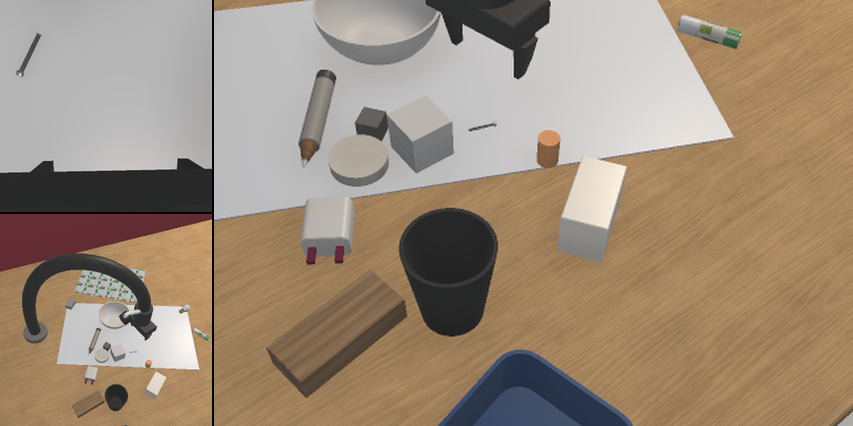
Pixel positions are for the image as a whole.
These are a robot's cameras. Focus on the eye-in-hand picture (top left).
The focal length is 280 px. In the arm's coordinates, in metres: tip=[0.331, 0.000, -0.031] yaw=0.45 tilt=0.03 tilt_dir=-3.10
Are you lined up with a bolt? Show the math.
Bolt: at (28, 56)
Spot straight below the gripper: (114, 156)
Offset right in the image ≈ -0.051 m
Offset up in the image ≈ 0.066 m
Image right, in the arm's axes = (cos(yaw), sin(yaw)) = (cos(0.45), sin(0.45)) = (0.900, 0.435)
Image up, in the arm's axes = (-sin(yaw), cos(yaw)) = (-0.435, 0.900)
Move = offset right * image right + offset up * image up = -0.051 * (0.900, 0.435) + 0.066 * (-0.435, 0.900) = (-0.075, 0.037) m
Goal = tip + move = (0.331, 0.000) + (-0.075, 0.037) = (0.256, 0.037) m
Distance to move = sqrt((-0.075)^2 + 0.037^2) = 0.084 m
Lined up (within 0.02 m)? 0.084 >= 0.02, so no
